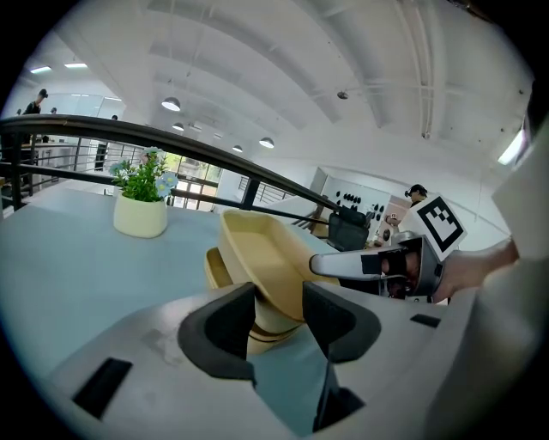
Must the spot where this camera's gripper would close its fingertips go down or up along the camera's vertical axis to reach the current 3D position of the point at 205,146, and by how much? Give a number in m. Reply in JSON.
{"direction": "up", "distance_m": 0.356}

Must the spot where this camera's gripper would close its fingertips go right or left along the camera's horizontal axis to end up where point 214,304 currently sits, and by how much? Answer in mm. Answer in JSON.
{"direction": "left", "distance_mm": 39}

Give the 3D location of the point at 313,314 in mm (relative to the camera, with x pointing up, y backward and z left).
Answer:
(-65, -74, -26)

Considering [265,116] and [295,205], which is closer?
[295,205]

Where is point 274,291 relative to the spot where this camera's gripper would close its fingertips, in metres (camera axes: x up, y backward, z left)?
(-0.029, -0.024, 0.010)

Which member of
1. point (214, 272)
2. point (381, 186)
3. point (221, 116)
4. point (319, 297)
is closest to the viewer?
point (319, 297)

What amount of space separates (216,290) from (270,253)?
0.109 m

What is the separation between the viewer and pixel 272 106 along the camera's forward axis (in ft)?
11.471

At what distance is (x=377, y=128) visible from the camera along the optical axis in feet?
8.289

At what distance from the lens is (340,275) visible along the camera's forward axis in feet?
0.423

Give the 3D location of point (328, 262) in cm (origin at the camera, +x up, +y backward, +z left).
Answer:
(-5.2, -14.2, -6.2)

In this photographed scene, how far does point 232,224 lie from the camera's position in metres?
0.168

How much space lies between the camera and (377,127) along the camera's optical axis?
2.467m

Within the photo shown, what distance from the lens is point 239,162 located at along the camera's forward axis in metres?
0.586

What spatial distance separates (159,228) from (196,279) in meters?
0.159

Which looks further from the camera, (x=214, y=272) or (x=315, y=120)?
(x=315, y=120)

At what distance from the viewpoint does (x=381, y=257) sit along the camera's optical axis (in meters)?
0.112

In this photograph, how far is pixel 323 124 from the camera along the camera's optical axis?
3.616m

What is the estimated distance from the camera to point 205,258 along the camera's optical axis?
17.6cm

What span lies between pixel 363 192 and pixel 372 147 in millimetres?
1946

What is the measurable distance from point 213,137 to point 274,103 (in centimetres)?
342.7

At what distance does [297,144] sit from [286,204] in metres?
2.986

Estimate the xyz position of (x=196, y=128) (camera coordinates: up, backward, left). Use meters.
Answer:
(3.946, -4.526, 3.460)

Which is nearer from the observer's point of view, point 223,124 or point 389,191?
point 389,191

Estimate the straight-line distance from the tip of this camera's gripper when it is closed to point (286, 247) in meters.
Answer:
0.072

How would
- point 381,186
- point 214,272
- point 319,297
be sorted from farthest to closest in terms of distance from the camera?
point 381,186, point 214,272, point 319,297

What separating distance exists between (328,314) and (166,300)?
19.5cm
